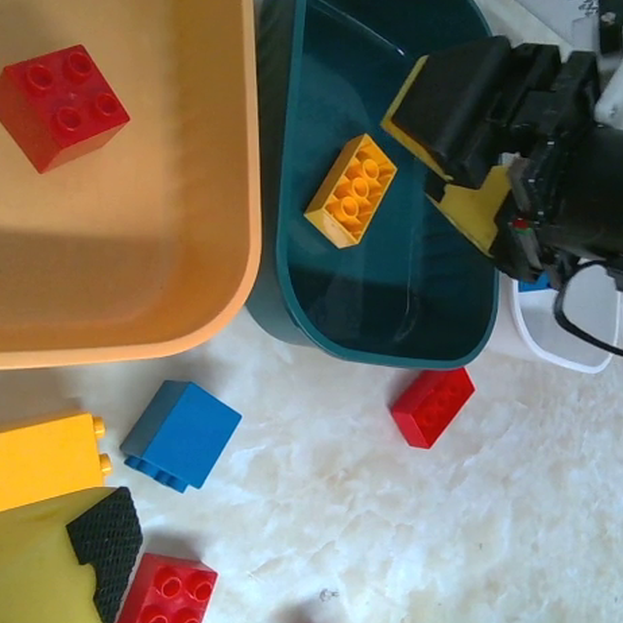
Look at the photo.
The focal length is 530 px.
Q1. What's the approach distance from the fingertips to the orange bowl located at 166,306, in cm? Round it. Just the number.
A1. 16

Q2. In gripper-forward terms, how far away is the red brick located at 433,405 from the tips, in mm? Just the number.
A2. 231

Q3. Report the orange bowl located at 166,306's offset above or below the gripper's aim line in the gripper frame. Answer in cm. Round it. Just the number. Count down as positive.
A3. +3

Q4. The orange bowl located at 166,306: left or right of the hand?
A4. left

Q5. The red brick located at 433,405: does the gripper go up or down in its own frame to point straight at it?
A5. down

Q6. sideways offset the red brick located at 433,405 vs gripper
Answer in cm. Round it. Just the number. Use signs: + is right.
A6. +3

